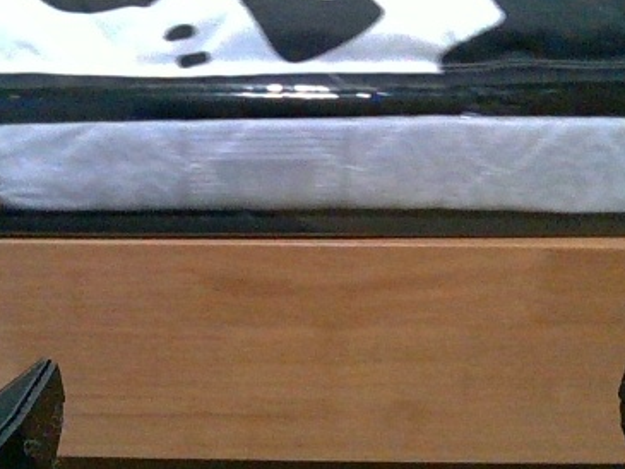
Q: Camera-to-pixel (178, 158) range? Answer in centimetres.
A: 32.3
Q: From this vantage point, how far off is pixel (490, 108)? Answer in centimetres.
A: 32.2
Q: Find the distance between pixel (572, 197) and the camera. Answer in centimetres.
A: 34.4
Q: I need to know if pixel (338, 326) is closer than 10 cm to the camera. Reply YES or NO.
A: NO
